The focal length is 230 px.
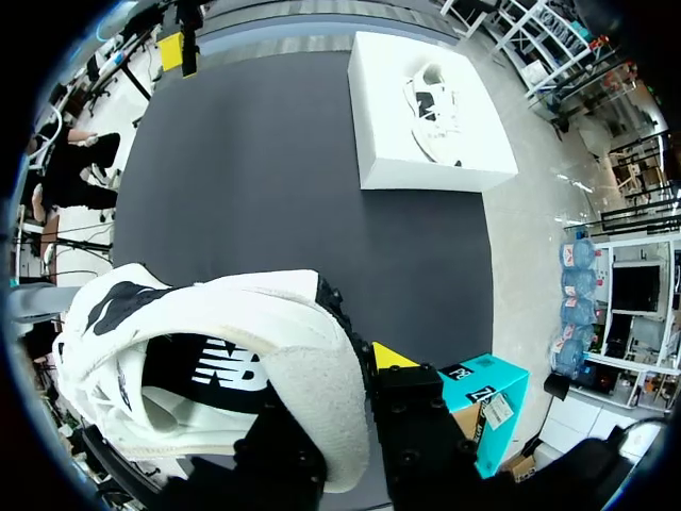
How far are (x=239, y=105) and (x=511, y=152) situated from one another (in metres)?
0.628

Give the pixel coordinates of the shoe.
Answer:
[213, 350]

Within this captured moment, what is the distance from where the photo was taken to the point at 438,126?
39.7 cm

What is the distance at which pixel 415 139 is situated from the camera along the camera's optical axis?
451 millimetres

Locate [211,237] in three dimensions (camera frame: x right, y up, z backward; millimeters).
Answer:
(-292, 48, -380)

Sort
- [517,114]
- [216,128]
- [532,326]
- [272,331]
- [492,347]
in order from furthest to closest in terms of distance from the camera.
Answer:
1. [517,114]
2. [532,326]
3. [492,347]
4. [216,128]
5. [272,331]

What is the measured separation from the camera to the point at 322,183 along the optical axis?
42.0 cm

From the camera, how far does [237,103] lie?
0.392m

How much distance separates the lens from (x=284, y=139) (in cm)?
41.0

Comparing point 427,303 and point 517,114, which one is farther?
point 517,114

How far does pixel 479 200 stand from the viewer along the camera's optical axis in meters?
0.478

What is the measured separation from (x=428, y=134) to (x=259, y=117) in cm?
38.6

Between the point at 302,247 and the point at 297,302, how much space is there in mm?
343

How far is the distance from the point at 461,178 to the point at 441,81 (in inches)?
10.20

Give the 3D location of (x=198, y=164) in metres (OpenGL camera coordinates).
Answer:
(-0.356, 0.220, -0.376)

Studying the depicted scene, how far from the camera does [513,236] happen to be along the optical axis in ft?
4.617

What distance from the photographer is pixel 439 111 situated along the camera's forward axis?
15.26 inches

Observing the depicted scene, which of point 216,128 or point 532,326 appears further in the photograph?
point 532,326
